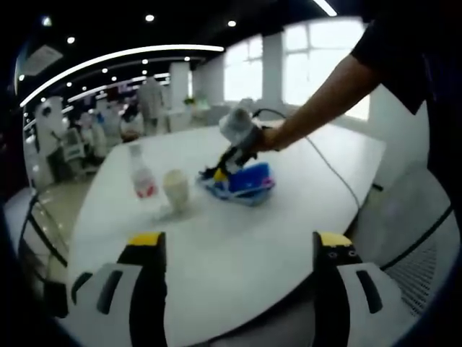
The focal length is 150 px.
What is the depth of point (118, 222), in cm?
27.9
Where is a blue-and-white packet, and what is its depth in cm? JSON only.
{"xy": [245, 185], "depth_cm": 40.9}
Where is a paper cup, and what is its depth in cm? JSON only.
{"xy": [175, 190], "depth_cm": 30.8}
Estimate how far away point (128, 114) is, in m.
1.80
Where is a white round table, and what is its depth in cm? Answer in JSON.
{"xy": [216, 260], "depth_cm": 23.1}
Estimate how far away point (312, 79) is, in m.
2.11
